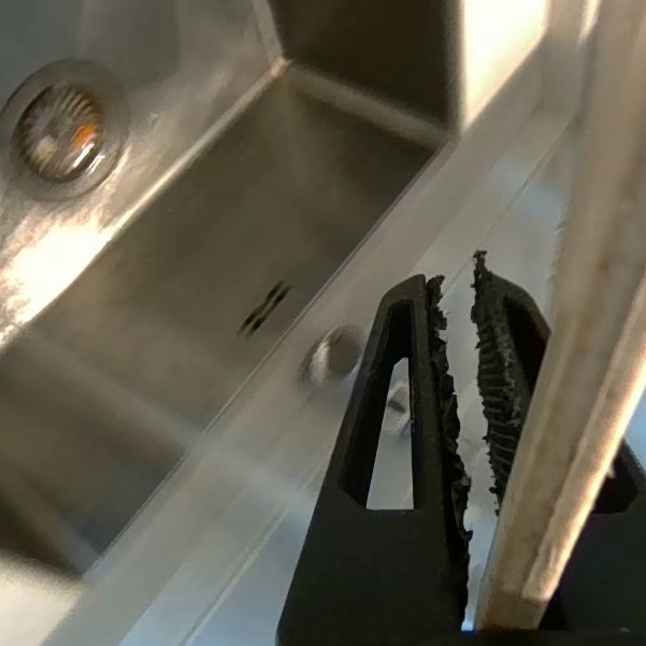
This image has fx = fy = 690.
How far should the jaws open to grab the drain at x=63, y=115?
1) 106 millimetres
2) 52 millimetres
1)
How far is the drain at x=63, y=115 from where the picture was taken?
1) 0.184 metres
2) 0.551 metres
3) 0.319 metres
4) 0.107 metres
2)
